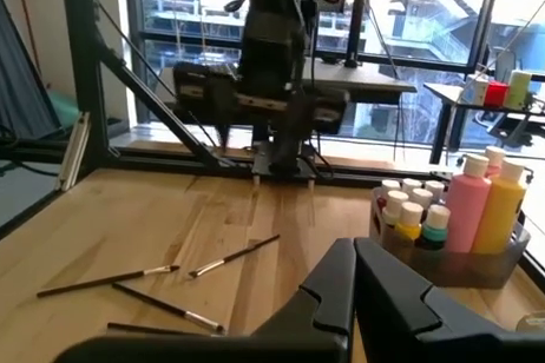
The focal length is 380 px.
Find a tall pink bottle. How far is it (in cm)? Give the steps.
Position in the image: (467, 210)
Endpoints: (453, 251), (477, 155)
Apparent size = √((477 − 453)² + (251 − 155)²) = 99 px
Actual size ≈ 12.8 cm
Distance = focal length × actual size ÷ apparent size = 380 × 12.8 ÷ 99 = 49.1 cm
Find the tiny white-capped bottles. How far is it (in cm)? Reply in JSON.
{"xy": [411, 205], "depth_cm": 48.8}
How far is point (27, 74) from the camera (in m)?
2.709
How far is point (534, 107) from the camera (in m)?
2.356
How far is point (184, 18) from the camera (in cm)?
334.9
